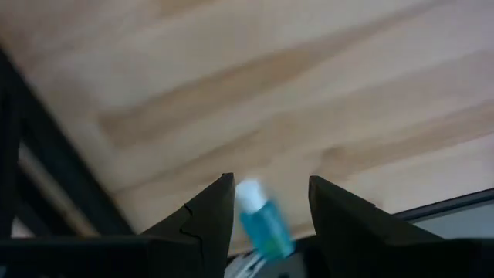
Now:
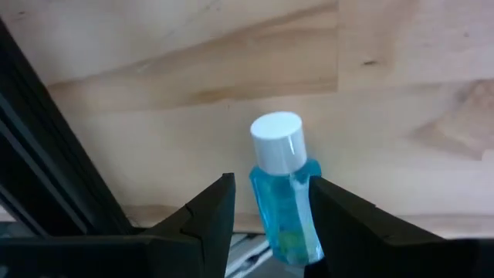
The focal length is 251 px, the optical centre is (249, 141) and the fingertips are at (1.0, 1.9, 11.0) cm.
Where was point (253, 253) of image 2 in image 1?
[251, 264]
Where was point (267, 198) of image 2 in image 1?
[250, 224]
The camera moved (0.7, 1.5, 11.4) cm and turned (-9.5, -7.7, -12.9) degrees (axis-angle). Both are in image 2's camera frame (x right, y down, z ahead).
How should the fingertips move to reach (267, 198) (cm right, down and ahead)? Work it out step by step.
In image 1: (250, 224)
Lens distortion: small, but the point shifts too little to triangulate reliably
Depth ≈ 12.6 cm
Right of the camera = (x - centre x) · depth / focal length = (267 - 249) · 12.6 / 251 = 0.9 cm
Down from the camera = (y - centre y) · depth / focal length = (198 - 141) · 12.6 / 251 = 2.9 cm
Offset = (right, down, depth) - fingertips = (0.9, 2.9, 12.6) - (1.0, 1.9, 11.0) = (-0.1, 1.0, 1.6) cm
Between the fingers? maybe
